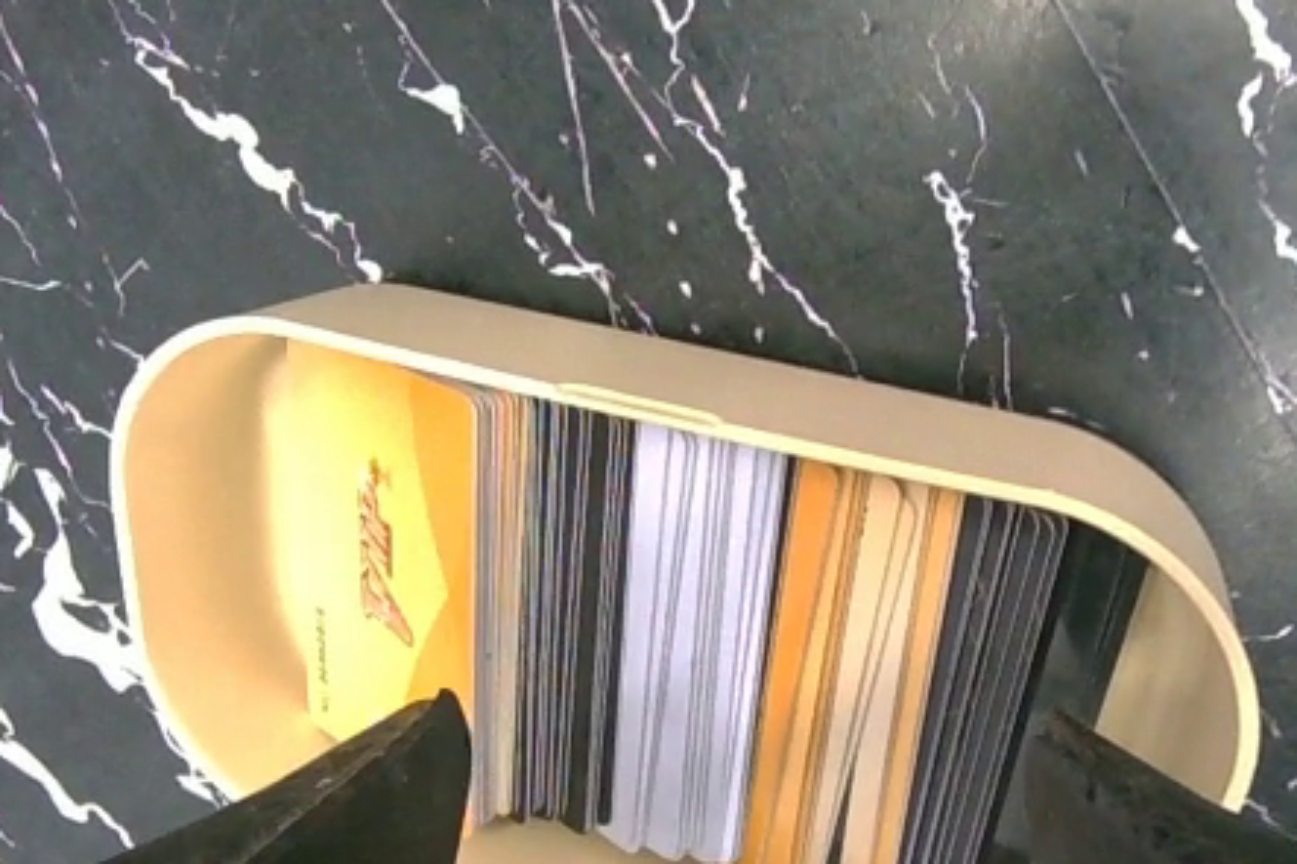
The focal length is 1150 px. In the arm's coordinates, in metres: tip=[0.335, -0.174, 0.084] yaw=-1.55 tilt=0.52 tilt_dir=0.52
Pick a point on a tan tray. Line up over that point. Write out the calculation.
Tan tray: at (200, 461)
Going straight down, the gripper lands at: (813, 596)
Gap right in the image ≈ -0.116 m
Gap up in the image ≈ 0.013 m
Image right, in the arm's axes = (cos(yaw), sin(yaw)) = (cos(-1.55), sin(-1.55)) = (0.021, -1.000)
Image up, in the arm's axes = (-sin(yaw), cos(yaw)) = (1.000, 0.021)
Move = gap right × image right + gap up × image up = -0.116 × (0.021, -1.000) + 0.013 × (1.000, 0.021) = (0.011, 0.116) m
New position = tip + move = (0.335, -0.174) + (0.011, 0.116) = (0.346, -0.058) m
Distance to move = √(0.011² + 0.116²) = 0.117 m
Already lined up (within 0.02 m)? 0.117 ≥ 0.02, so no
